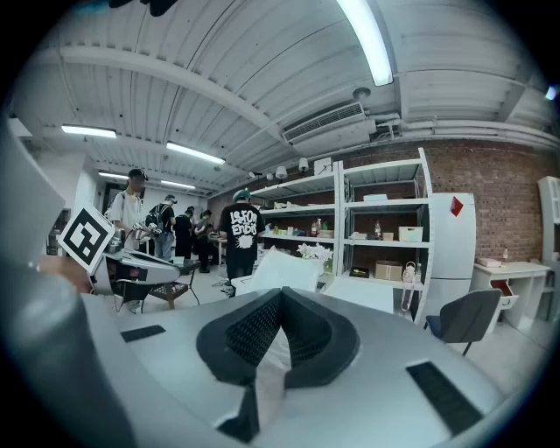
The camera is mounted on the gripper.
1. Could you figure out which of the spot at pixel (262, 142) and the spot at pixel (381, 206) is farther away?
spot at pixel (262, 142)
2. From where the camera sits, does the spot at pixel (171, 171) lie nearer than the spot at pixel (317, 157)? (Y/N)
N
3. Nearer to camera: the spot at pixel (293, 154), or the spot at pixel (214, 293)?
spot at pixel (214, 293)
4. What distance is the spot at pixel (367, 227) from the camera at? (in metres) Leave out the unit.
1.8
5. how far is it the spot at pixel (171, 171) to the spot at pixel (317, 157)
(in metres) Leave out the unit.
4.8
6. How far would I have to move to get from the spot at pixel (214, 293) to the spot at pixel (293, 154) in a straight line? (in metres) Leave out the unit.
3.3
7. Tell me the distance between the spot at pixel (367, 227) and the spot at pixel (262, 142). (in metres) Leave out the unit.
2.5
